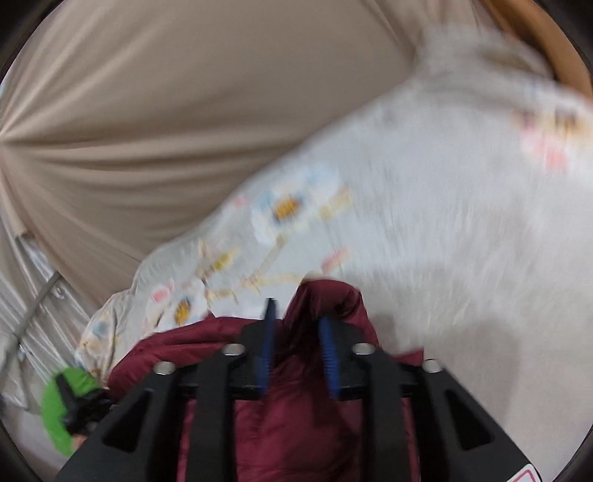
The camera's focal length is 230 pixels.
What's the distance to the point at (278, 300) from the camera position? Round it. 29 centimetres.
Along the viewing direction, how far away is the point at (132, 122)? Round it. 35 centimetres.
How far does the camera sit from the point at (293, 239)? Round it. 33 centimetres.
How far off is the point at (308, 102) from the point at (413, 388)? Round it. 50 centimetres.
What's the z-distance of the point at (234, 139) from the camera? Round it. 44 centimetres.
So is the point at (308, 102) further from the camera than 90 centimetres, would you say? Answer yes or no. No.
